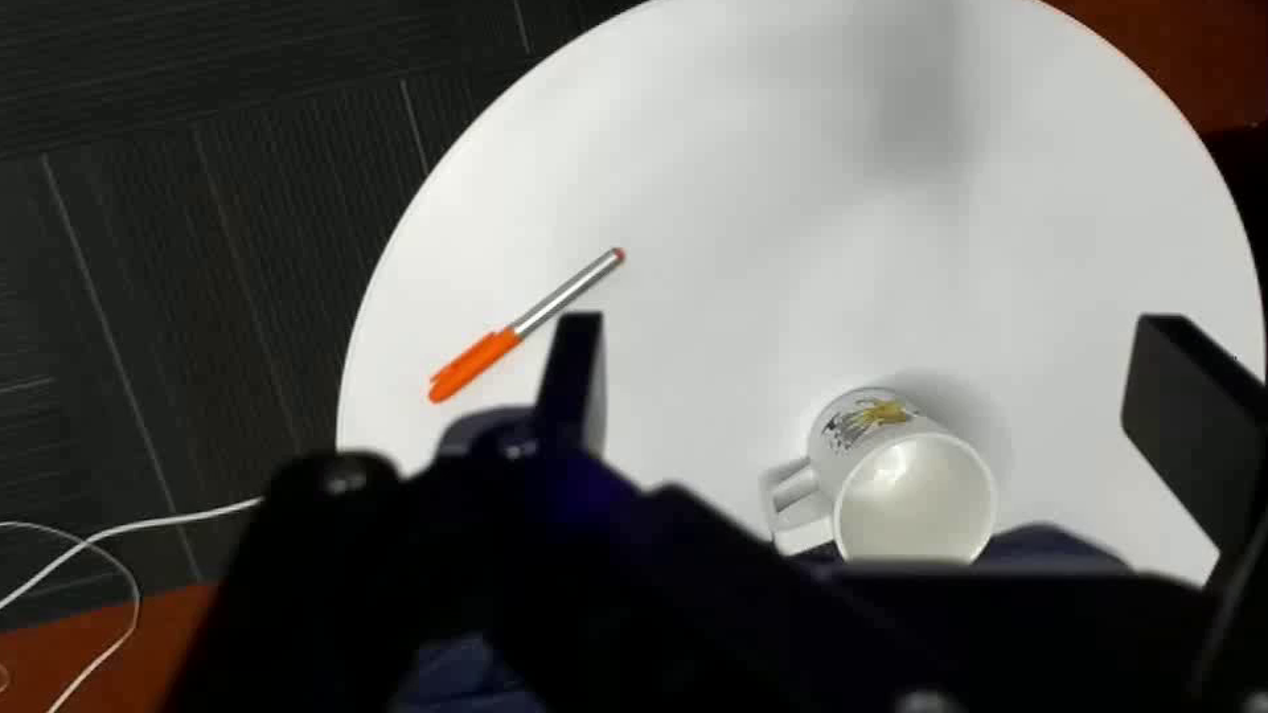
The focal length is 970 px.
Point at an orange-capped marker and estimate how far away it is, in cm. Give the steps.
Position in the image: (488, 351)
Edges: (428, 396), (620, 250)
Span in pixels = √((620 − 428)² + (396 − 250)²) = 241 px
Real span ≈ 14.2 cm
Depth = focal length × real span ÷ span in pixels = 970 × 14.2 ÷ 241 = 57.2 cm
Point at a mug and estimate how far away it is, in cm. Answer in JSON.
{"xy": [887, 492], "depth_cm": 58.2}
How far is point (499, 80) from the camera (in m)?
1.231
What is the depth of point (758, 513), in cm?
62.4
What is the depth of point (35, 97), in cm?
116.4
